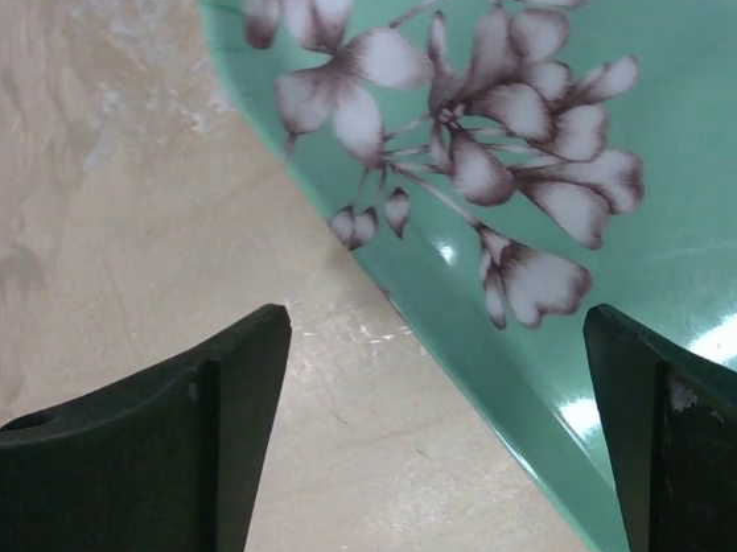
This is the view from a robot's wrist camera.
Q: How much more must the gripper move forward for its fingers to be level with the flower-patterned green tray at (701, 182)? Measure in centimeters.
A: 2.3 centimeters
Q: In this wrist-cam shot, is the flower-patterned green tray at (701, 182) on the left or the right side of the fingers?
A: right
